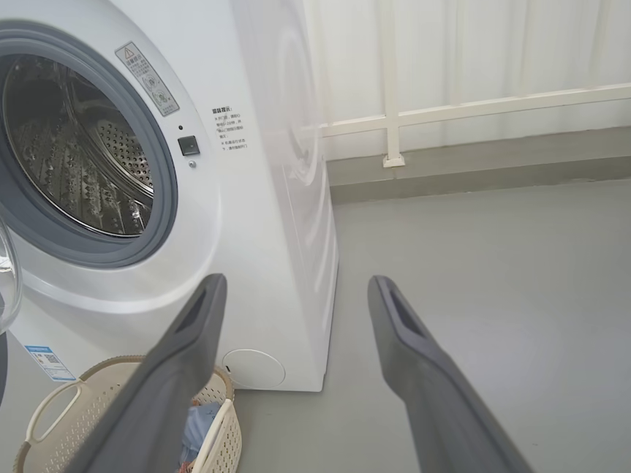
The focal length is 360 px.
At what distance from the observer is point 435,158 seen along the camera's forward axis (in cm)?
120.4

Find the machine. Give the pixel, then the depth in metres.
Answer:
(258, 183), 0.405 metres

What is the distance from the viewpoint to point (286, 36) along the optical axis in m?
0.458

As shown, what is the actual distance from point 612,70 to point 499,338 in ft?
2.877

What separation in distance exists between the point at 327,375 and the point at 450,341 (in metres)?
0.230

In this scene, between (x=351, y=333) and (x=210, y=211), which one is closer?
(x=210, y=211)

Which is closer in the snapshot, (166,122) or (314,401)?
(166,122)

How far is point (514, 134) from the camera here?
120.2cm

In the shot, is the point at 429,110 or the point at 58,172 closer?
the point at 58,172

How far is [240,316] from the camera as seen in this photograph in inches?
20.66

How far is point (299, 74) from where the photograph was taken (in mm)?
526

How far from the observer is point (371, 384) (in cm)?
62.3

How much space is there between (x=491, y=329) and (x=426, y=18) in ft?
2.725

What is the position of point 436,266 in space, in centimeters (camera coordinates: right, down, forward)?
(27.9, 7.1, 86.8)

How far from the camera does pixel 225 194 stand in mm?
417

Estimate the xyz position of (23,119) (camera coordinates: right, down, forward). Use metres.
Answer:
(-0.455, -0.182, 0.514)

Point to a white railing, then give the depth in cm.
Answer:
(512,103), 106.5 cm

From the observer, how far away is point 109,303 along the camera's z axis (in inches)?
22.22

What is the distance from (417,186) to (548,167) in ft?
1.191
